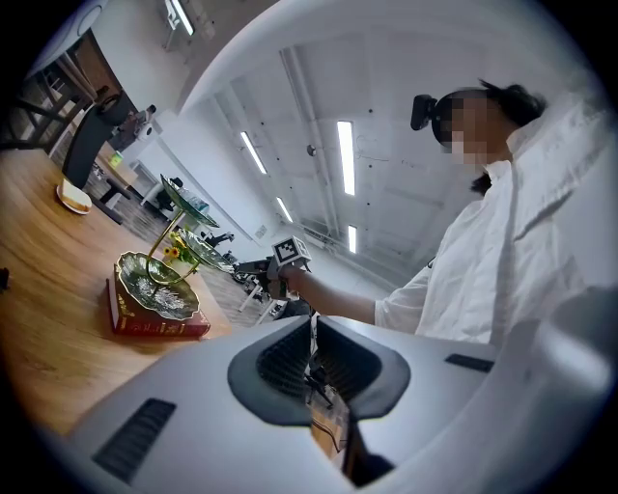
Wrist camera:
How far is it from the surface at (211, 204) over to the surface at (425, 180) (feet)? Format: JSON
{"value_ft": 18.6}
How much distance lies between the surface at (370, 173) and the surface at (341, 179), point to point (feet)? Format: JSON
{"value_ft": 2.6}
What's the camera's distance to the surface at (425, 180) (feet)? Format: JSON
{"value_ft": 7.1}
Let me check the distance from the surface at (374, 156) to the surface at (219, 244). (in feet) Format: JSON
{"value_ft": 17.5}
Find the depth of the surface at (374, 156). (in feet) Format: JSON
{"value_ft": 8.0}
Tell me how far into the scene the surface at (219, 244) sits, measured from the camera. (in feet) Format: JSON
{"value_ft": 15.6}
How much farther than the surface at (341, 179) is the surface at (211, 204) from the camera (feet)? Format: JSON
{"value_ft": 2.5}
